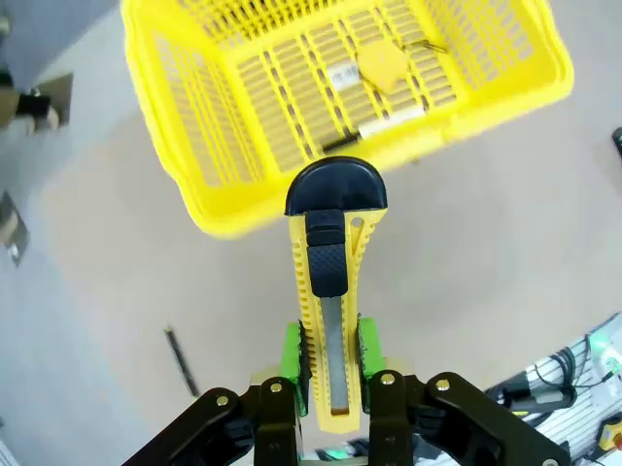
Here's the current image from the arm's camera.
| depth reading for the utility knife at pixel [330, 292] | 0.125m |
| closer to viewer the spot at pixel [390, 249] vs the tape measure at pixel [381, 66] | The tape measure at pixel [381, 66] |
| the marker at pixel [374, 129] camera distance | 0.419m |
| the spot at pixel [193, 270] range from camera | 0.487m |
| the spot at pixel [263, 346] observed depth | 0.491m |
